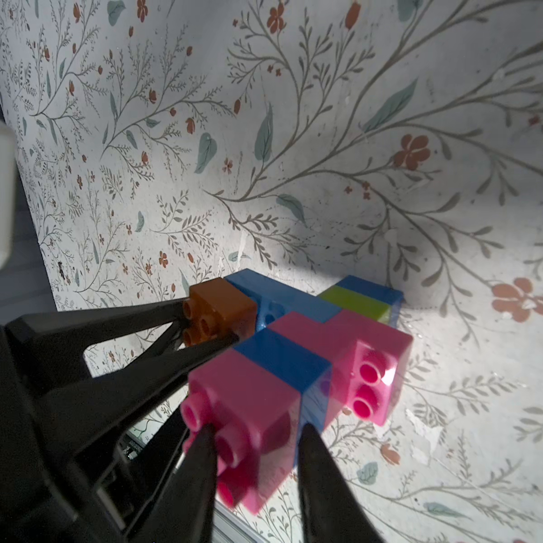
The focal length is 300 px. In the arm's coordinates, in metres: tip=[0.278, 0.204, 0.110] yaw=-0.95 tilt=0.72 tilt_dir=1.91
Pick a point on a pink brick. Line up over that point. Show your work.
Pink brick: pixel (240, 399)
Going straight down, the gripper lands at: (264, 439)
Offset right in the image ≈ -0.004 m
Offset up in the image ≈ 0.015 m
Image right, in the arm's axes = (cos(yaw), sin(yaw)) = (cos(-0.95), sin(-0.95)) = (0.582, -0.813)
Image up, in the arm's axes = (-sin(yaw), cos(yaw)) = (0.813, 0.582)
Move = offset right × image right + offset up × image up = -0.004 × (0.582, -0.813) + 0.015 × (0.813, 0.582) = (0.010, 0.012) m
Target = tip + move = (0.278, 0.204) + (0.010, 0.012) = (0.288, 0.216) m
Distance to move = √(0.010² + 0.012²) = 0.016 m
Lined up already (within 0.02 m)? 0.016 < 0.02, so yes
